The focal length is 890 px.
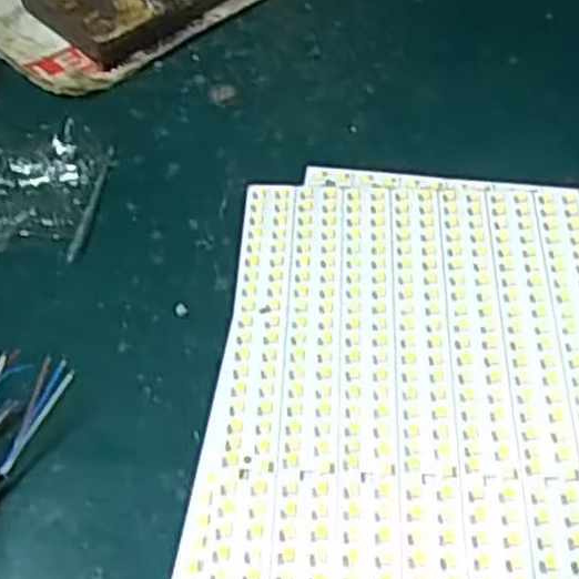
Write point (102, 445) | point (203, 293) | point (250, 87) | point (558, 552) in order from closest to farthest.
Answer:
point (558, 552) → point (102, 445) → point (203, 293) → point (250, 87)

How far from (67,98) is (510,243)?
0.632ft

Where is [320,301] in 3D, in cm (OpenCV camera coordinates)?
(1.1, 0.4, 30.7)

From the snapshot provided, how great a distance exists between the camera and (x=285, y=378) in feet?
0.943

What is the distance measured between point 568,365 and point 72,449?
15.9cm

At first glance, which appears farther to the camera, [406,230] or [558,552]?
[406,230]

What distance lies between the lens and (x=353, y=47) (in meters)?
0.395

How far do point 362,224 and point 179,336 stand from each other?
0.261ft

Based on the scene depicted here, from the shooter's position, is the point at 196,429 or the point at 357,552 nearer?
the point at 357,552

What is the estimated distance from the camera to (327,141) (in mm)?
359

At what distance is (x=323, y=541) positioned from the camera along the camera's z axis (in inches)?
10.05

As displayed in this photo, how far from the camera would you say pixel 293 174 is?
344 mm

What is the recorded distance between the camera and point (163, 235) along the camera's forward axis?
1.083 ft

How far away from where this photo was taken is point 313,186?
1.112 ft

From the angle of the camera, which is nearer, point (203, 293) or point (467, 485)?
point (467, 485)

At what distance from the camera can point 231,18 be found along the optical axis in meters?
0.406

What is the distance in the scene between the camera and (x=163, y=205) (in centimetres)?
33.8

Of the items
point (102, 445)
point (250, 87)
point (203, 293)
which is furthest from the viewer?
point (250, 87)

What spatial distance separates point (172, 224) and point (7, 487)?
0.112m

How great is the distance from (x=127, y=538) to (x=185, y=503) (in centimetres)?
1.9

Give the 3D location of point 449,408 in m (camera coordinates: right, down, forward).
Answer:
(0.050, 0.037, 0.279)

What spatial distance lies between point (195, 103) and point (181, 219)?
0.065 metres

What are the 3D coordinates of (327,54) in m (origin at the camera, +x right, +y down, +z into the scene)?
(0.017, -0.105, 0.392)
